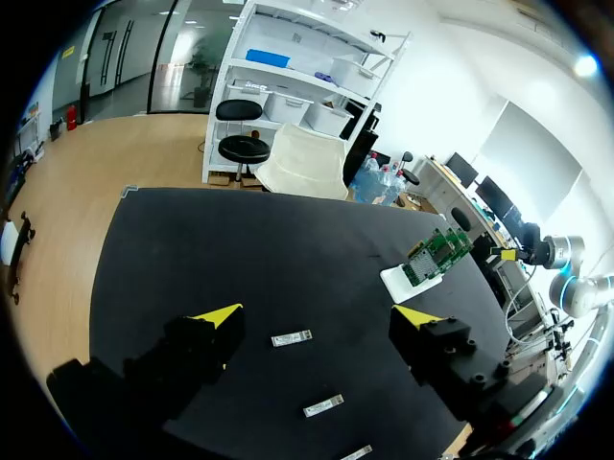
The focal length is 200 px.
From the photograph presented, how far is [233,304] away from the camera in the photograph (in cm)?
24.8

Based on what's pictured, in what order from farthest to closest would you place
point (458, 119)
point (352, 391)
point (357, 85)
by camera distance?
point (458, 119) > point (357, 85) > point (352, 391)

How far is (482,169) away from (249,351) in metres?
3.776

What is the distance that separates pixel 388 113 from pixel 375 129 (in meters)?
0.269

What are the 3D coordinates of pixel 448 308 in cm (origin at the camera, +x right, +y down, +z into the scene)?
(34.8, 19.4, 42.3)

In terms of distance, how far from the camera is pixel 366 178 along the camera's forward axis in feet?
6.827

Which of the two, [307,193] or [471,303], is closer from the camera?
[471,303]

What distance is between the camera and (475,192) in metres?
2.341

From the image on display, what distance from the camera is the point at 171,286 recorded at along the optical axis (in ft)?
0.715

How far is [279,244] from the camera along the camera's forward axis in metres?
0.353

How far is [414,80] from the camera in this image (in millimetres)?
1655

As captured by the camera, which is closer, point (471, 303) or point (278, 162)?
point (471, 303)

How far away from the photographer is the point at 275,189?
112.4 centimetres

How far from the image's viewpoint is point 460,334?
59 millimetres

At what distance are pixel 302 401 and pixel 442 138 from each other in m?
3.416

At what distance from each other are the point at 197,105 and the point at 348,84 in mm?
2405

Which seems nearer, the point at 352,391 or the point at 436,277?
the point at 352,391

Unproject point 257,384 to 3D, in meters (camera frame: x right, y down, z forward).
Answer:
(-0.071, 0.183, 0.187)

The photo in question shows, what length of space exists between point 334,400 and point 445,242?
31.6cm

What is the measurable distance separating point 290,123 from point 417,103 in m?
1.859

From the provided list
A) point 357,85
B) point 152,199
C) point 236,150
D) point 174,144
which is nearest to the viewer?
point 152,199

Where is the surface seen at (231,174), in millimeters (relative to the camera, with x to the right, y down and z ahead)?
(-736, -518, 1595)

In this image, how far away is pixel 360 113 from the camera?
60.09 inches
